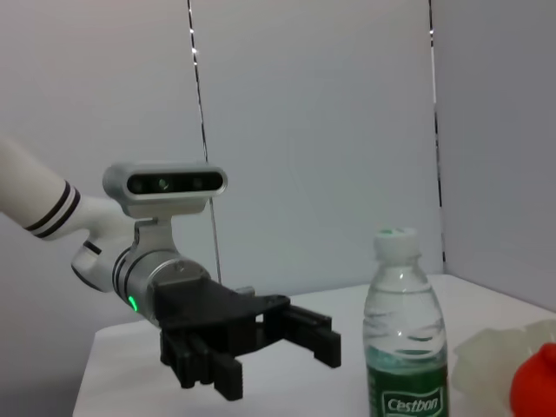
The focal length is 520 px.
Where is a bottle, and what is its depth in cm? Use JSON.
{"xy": [404, 329], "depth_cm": 37.7}
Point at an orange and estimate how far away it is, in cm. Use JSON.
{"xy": [535, 386], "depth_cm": 41.6}
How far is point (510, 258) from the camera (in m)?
0.787
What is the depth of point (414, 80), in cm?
93.8
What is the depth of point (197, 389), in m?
0.572
